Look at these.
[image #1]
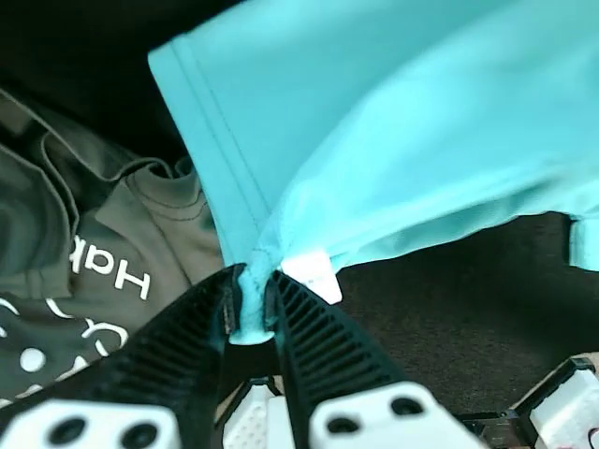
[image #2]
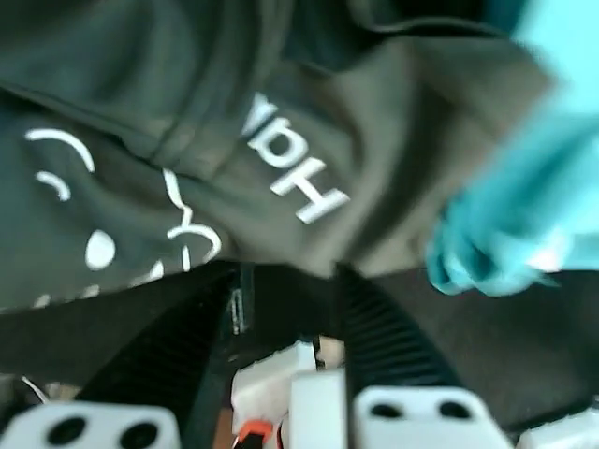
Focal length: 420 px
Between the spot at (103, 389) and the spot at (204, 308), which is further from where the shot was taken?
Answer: the spot at (204, 308)
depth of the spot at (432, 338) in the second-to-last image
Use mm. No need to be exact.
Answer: 240 millimetres
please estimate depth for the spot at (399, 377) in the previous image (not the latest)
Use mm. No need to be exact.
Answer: 84 millimetres
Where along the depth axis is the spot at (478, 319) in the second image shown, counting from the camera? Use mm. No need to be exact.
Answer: 208 millimetres
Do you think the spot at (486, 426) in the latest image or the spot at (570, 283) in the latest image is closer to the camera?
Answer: the spot at (486, 426) in the latest image
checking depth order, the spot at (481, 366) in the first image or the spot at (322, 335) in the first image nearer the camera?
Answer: the spot at (322, 335) in the first image
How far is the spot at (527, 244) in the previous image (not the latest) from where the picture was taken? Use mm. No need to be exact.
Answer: 218 millimetres
